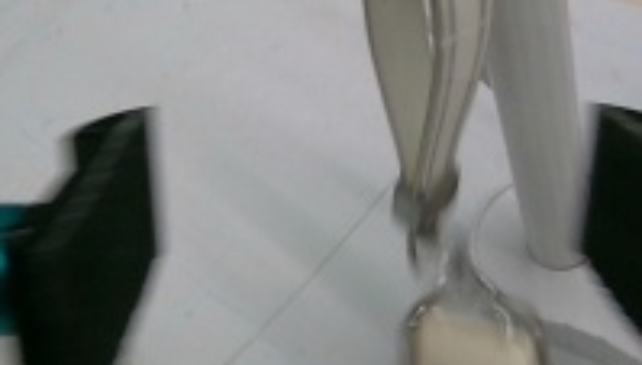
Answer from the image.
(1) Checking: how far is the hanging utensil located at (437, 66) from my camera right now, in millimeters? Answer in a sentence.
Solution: The estimated depth of the hanging utensil located at (437, 66) from the camera is 129 mm.
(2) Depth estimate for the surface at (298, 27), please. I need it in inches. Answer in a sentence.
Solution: From where the picture was taken, the surface at (298, 27) is about 14.0 in away.
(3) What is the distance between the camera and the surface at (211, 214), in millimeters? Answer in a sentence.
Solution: Along the camera's viewing axis, the surface at (211, 214) is 296 mm out.
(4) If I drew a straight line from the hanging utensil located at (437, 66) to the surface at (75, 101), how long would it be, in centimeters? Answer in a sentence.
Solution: Measured point to point, the hanging utensil located at (437, 66) and the surface at (75, 101) are 29.4 cm apart.
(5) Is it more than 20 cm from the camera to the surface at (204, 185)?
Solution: yes
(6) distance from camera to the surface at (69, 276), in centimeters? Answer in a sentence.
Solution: The distance between the lens and the surface at (69, 276) is 7.3 cm.
